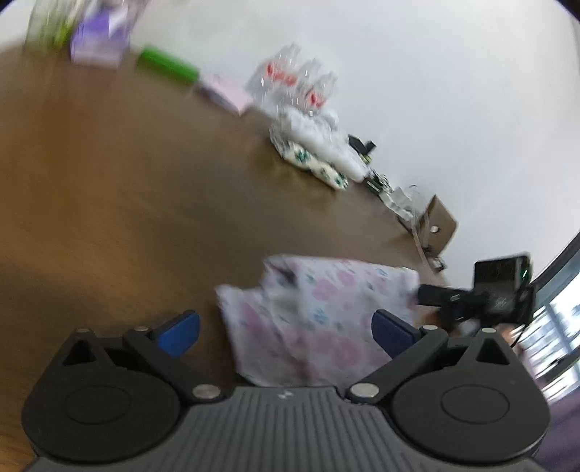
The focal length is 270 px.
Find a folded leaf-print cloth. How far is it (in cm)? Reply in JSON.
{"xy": [312, 163], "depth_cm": 52.5}
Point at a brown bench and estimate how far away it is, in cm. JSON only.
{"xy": [108, 203], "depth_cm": 17.2}
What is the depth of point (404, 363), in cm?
7.0
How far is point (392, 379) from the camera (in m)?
0.06
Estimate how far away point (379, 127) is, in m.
0.83
